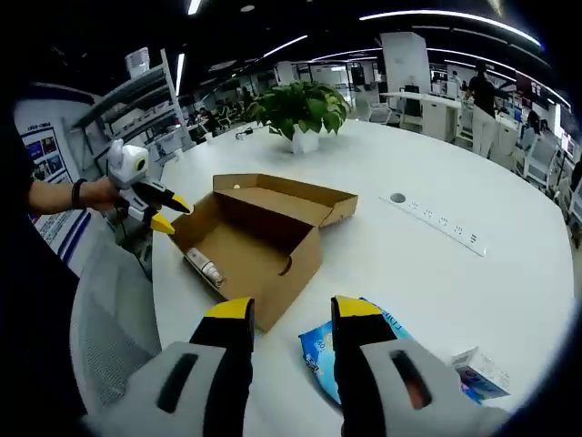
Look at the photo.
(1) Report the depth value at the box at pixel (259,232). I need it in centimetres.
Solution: 39.5 centimetres
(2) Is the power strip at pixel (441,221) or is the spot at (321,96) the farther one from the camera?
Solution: the spot at (321,96)
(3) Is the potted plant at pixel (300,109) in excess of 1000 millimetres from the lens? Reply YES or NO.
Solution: NO
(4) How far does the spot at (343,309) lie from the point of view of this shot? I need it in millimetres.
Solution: 88 millimetres
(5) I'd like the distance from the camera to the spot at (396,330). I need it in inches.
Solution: 6.7 inches
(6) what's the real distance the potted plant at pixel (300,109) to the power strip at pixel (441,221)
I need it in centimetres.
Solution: 53.9 centimetres
